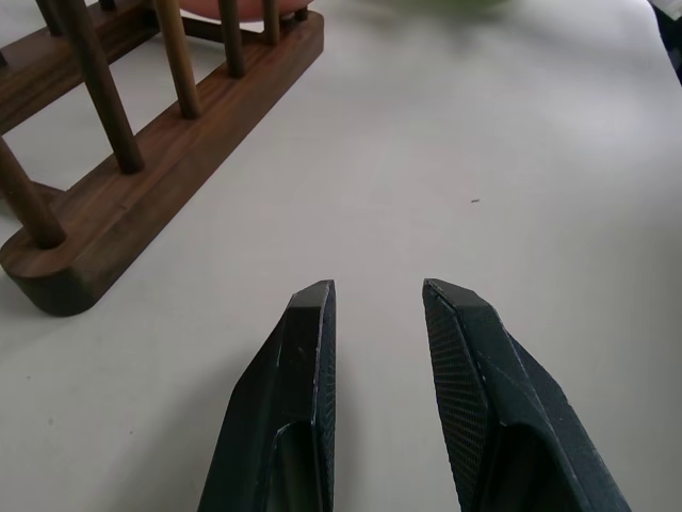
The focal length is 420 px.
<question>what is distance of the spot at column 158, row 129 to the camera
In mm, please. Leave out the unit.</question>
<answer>168</answer>
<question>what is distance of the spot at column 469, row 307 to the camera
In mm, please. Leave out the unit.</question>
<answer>78</answer>
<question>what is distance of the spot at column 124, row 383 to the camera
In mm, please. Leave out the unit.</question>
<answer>120</answer>
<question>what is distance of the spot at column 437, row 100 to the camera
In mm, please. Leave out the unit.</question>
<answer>232</answer>
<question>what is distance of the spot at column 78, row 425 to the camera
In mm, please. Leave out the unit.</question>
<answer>112</answer>
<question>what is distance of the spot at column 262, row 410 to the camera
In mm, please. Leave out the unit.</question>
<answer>63</answer>
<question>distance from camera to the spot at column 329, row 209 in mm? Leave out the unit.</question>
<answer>173</answer>
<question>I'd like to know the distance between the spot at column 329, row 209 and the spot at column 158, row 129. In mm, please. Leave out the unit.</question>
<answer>76</answer>
